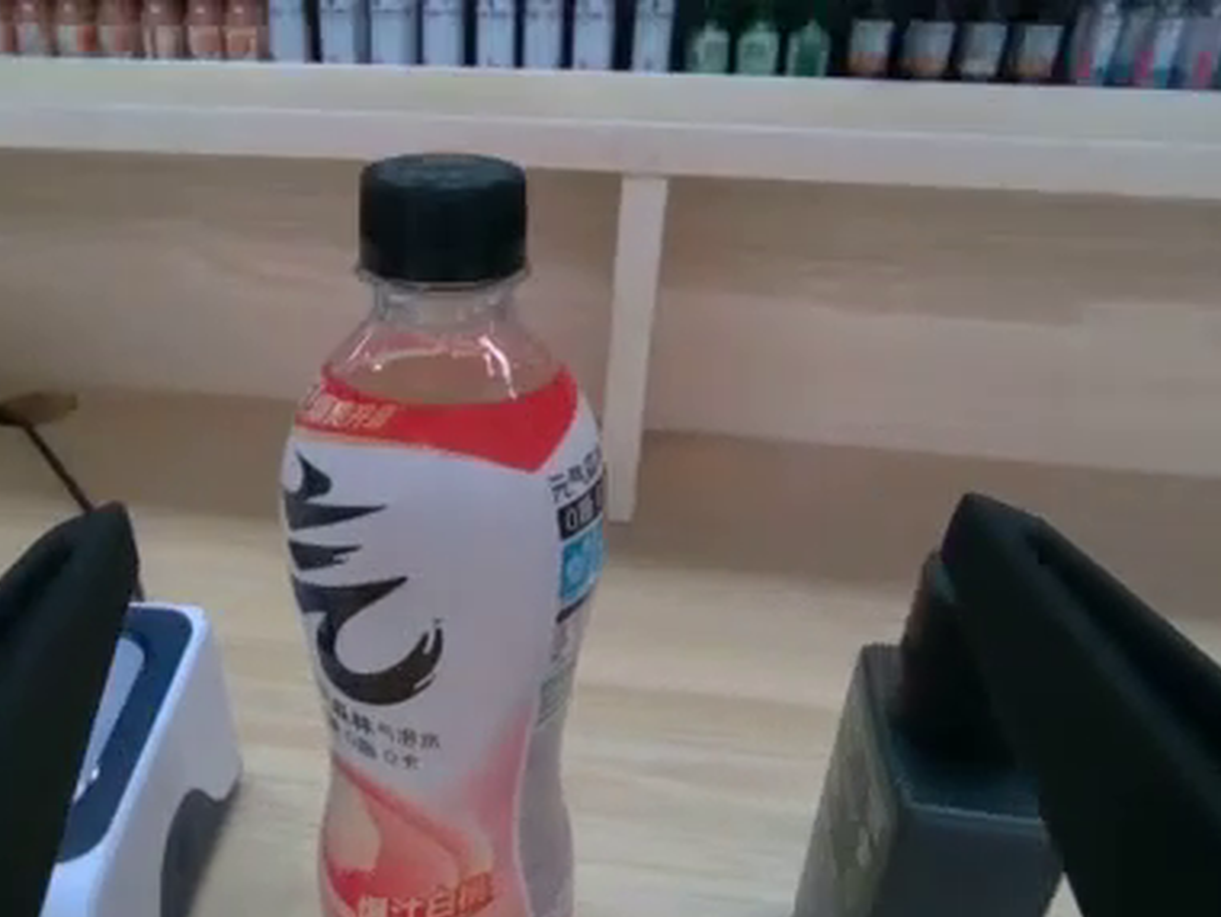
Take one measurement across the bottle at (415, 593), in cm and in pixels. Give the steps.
Real size ≈ 5.8 cm
Edges: (296, 593), (591, 593)
Apparent size = 591 - 296 = 295 px
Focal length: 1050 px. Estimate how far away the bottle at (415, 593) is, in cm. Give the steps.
Depth = focal length · real size / apparent size = 1050 · 5.8 / 295 = 20.6 cm
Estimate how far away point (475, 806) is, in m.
0.229
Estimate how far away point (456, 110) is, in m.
0.434
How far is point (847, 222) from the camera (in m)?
0.487
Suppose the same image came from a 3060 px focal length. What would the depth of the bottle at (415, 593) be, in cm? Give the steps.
Depth = focal length · real size / apparent size = 3060 · 5.8 / 295 = 60.2 cm
